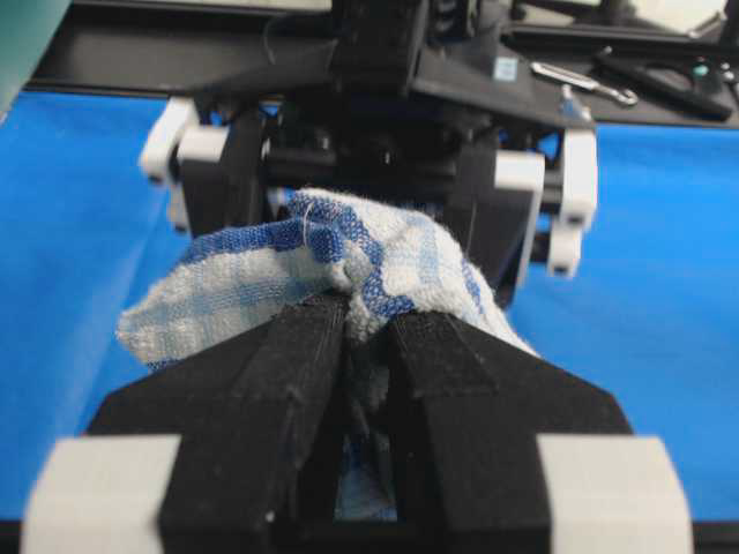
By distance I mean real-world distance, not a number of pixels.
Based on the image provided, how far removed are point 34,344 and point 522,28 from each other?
1.947ft

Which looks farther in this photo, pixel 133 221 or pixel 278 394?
pixel 133 221

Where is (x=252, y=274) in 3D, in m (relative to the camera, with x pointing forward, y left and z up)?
(0.143, 0.020, 0.000)

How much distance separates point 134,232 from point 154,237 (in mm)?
17

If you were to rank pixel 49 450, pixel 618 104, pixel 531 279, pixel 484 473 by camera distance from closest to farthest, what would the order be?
pixel 484 473, pixel 49 450, pixel 531 279, pixel 618 104

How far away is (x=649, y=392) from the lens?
46.3 cm

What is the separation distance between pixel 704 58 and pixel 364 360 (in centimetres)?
79.9

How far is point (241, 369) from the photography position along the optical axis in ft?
0.33

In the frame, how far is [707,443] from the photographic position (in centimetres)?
43.5

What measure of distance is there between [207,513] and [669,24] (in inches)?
36.34

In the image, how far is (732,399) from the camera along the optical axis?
0.46 metres

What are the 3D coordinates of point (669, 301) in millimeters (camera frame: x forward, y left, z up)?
(522, -223, -21)

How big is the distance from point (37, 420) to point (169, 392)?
1.265 ft

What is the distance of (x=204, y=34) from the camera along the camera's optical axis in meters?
0.81

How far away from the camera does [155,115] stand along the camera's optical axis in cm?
67.0

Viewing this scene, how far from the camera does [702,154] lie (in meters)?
0.64

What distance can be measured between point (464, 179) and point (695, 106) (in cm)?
58.4

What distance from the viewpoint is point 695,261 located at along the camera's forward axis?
0.55m

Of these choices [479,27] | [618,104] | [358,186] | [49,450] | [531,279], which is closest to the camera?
[358,186]

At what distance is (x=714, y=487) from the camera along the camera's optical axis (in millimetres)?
413

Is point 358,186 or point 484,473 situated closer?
point 484,473

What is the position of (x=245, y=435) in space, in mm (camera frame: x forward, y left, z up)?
(83, 13, -18)

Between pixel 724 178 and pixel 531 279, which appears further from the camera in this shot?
pixel 724 178
